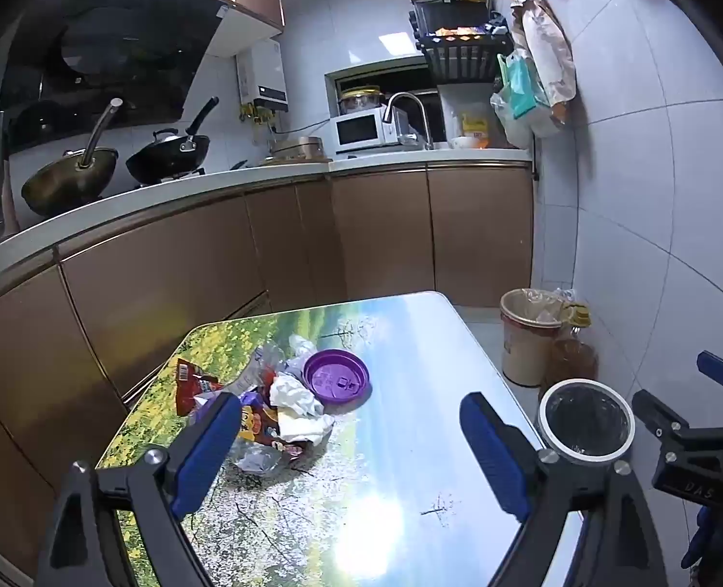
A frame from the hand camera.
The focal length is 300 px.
- What's the distance to the surface at (437, 309) from the camera position? Tell me briefly.
- Roughly 56.1 centimeters from the viewpoint.
- What distance separates the surface at (321, 238) from the surface at (479, 493)? Tell me briefly.
- Around 115.1 centimeters.
- Next, the distance between the surface at (277, 325) and the surface at (170, 258). Tell me briefly.
- Somewhere around 29.6 centimeters.
- How much distance separates the camera from the surface at (513, 225)? Tell me briefly.
- Roughly 112.2 centimeters from the viewpoint.
- Work out how far the surface at (479, 493) is from the camera's viewpoint. Tell me briefly.
- It's roughly 21.4 centimeters from the lens.
- How much distance separates the camera from the surface at (198, 79)? Tell me briefly.
- Roughly 107.7 centimeters.
- Measure how far the surface at (198, 79) and the surface at (513, 225) are from each other. Tell me briefly.
- 169.1 centimeters
- please estimate depth for the surface at (277, 325)
Tell me briefly.
- The depth is 58.7 centimeters.
